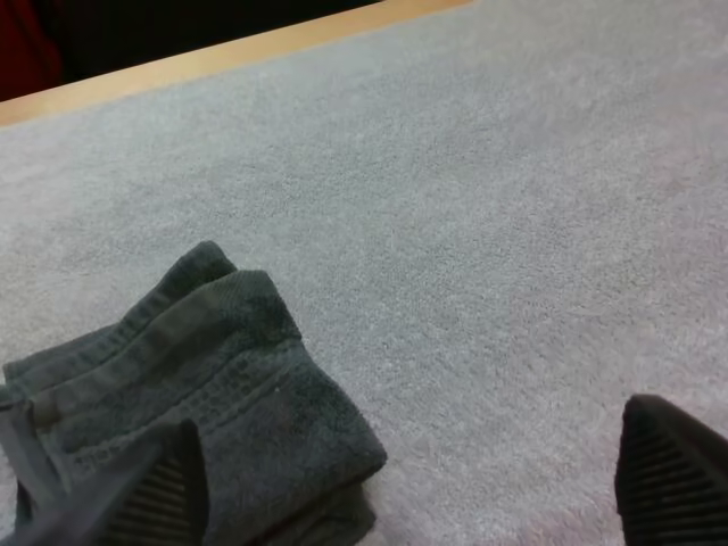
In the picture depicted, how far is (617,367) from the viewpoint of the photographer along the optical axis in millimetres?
366

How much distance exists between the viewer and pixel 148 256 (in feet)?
1.54

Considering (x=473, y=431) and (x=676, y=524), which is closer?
(x=676, y=524)

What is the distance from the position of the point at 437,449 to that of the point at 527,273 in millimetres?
131

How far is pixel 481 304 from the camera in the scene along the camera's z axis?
0.41 metres

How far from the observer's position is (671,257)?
0.41 m

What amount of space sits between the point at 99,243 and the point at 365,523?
28.4cm

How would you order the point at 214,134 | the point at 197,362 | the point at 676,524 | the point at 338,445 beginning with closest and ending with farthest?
the point at 676,524 → the point at 338,445 → the point at 197,362 → the point at 214,134

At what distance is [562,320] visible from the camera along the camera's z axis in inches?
15.45

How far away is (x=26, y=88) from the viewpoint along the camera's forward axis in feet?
3.67

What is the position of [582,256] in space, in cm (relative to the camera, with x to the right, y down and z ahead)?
(12.5, -1.8, 42.4)

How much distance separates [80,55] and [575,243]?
3.368ft

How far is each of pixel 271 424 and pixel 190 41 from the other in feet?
3.33

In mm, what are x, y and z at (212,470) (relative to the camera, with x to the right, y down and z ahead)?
(-70, 78, 292)

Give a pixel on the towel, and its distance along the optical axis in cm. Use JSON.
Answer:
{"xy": [217, 386], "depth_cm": 32.2}

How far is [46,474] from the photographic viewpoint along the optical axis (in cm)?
30.0

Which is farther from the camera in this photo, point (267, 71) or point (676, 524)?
point (267, 71)

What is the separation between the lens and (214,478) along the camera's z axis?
290 mm
